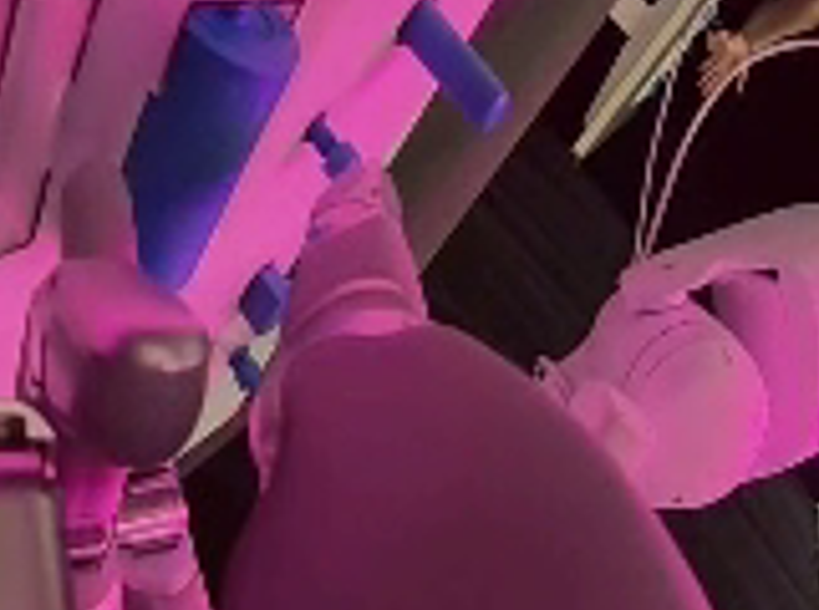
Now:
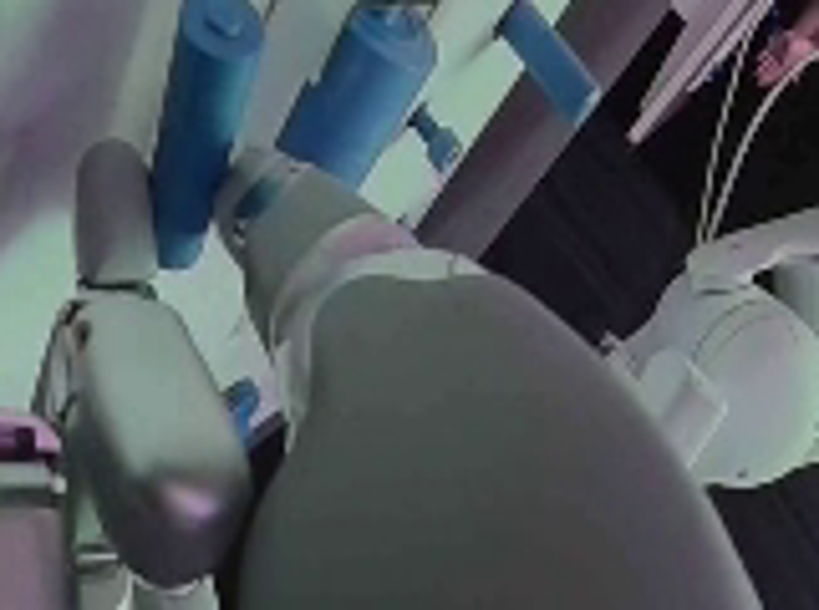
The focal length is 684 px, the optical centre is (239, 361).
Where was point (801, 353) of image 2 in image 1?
[736, 372]
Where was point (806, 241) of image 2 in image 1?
[743, 255]
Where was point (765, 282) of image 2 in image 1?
[701, 299]
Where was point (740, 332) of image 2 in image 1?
[673, 354]
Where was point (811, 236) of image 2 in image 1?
[748, 249]
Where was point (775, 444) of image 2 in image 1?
[713, 465]
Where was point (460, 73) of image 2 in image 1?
[364, 87]
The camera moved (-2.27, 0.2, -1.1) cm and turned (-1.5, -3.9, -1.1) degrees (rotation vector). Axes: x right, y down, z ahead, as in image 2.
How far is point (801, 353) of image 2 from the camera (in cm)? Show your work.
Same point in image 1: (736, 372)
Lens distortion: too large to triangulate
Depth ≈ 27.9 cm
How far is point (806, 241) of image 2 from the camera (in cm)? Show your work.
Same point in image 1: (743, 255)
Lens distortion: too large to triangulate
Depth ≈ 30.7 cm
